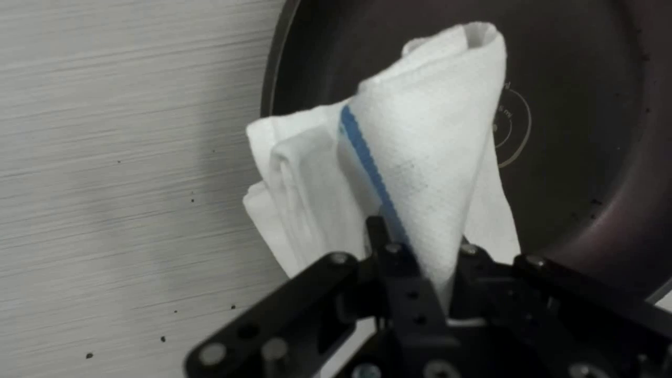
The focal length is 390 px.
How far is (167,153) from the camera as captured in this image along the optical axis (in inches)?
9.64

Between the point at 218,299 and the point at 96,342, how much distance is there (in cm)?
9.3

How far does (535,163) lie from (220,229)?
22.5 centimetres

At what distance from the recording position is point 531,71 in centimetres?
25.4

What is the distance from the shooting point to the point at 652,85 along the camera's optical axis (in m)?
0.269

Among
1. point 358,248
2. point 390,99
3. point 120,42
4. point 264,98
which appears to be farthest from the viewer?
point 120,42

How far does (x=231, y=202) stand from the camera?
0.851 feet

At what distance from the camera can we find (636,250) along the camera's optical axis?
0.257 m

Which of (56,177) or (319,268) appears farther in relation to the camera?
(56,177)

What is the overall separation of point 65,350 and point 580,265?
37.3 centimetres

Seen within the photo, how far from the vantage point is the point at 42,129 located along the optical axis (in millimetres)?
231

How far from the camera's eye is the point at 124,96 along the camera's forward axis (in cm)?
23.2

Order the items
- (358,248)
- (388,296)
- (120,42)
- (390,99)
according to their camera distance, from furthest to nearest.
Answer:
1. (120,42)
2. (358,248)
3. (390,99)
4. (388,296)

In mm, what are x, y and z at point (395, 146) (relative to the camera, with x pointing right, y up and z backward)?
(19, 14, -125)

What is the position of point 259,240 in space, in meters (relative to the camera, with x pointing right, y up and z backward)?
(-0.053, -0.035, -0.270)

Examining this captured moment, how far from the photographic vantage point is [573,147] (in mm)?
274

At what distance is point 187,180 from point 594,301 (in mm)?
225

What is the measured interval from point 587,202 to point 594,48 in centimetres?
10.8

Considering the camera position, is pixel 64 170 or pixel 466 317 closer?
pixel 466 317

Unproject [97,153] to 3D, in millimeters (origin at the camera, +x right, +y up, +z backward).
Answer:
(-148, 23, -239)

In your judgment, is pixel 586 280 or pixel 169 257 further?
pixel 169 257

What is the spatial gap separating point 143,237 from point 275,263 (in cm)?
9.0

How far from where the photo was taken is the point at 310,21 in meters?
0.210
